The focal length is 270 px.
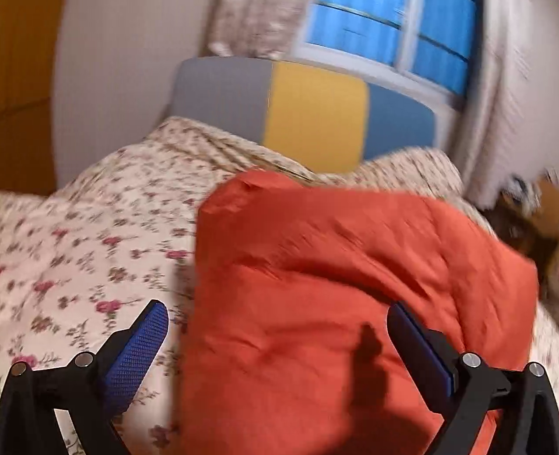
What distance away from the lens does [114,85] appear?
1.106 metres

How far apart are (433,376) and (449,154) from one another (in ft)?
5.479

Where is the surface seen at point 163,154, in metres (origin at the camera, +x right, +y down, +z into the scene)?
(-0.379, -0.238, 0.809)

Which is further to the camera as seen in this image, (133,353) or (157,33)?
(157,33)

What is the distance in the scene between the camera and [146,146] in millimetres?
777

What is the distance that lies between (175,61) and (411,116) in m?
1.145

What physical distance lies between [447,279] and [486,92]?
1.508 metres

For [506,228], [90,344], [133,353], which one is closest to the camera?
[133,353]

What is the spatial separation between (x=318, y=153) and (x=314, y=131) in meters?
0.087

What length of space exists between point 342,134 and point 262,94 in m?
0.341

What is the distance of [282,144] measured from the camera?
96.9cm

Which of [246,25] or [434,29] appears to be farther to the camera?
[434,29]

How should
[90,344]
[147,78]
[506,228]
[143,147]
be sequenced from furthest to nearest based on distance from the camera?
[506,228], [147,78], [143,147], [90,344]

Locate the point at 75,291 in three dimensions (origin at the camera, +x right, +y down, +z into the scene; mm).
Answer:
(-240, 75, 245)

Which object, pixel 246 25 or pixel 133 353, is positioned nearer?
pixel 133 353

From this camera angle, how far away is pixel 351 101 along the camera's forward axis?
3.171 feet

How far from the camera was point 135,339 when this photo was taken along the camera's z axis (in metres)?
0.076

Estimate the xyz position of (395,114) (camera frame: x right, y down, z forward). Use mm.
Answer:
(493, -483, 1007)

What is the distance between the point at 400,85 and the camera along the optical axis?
1.220 meters

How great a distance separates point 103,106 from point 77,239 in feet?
4.165

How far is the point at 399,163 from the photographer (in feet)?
3.373

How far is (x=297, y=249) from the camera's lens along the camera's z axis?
0.390 feet

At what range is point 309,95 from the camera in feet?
3.088
